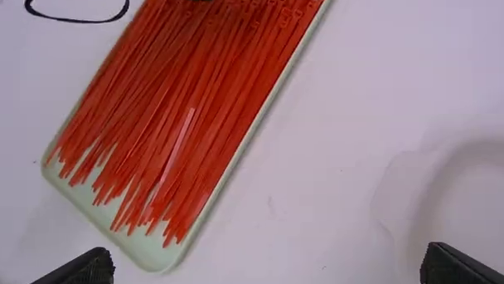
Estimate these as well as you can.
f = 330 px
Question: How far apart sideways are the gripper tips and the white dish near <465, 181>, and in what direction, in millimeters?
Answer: Right: 154 millimeters.

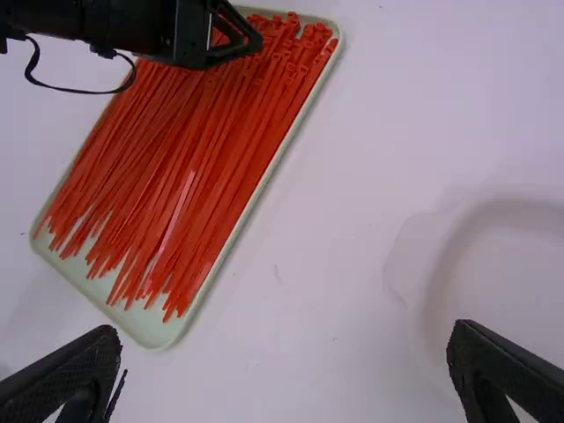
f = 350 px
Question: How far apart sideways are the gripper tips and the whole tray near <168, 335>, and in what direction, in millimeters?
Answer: Left: 107 millimeters.

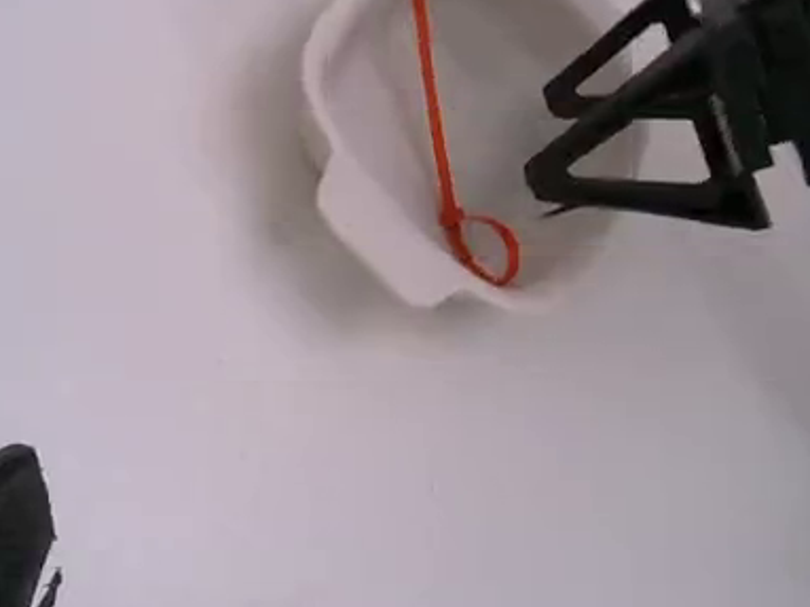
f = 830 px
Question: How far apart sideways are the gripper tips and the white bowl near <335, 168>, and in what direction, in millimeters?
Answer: Left: 38 millimeters.

